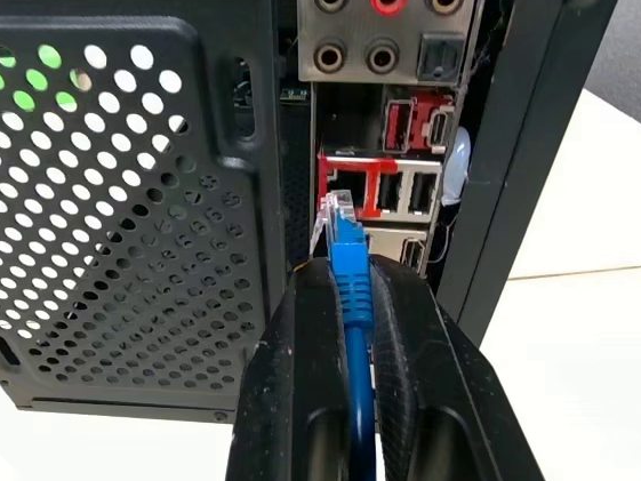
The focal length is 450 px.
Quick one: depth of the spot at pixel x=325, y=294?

About 0.077 m

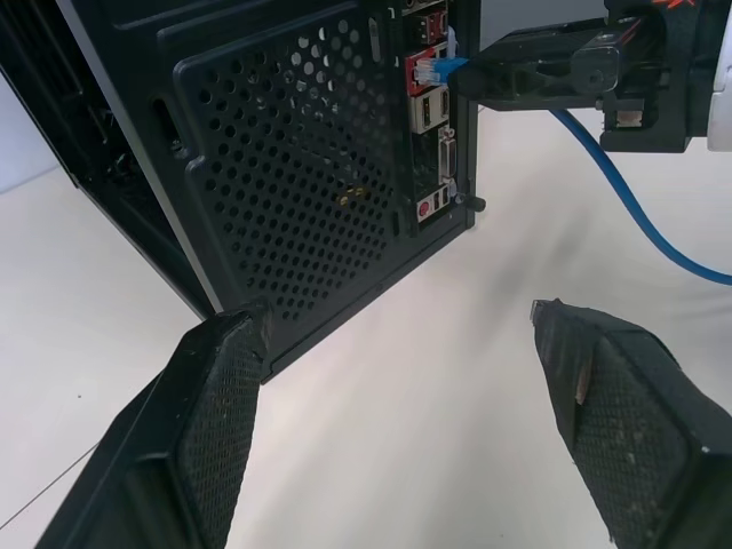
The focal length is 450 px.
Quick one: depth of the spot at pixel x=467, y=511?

About 0.191 m

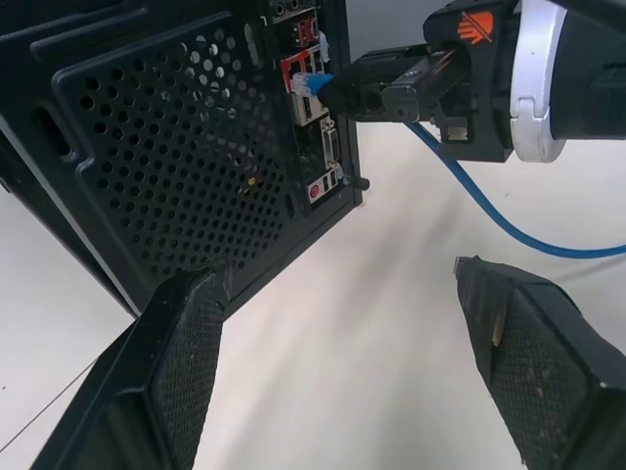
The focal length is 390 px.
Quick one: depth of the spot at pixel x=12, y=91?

About 0.130 m

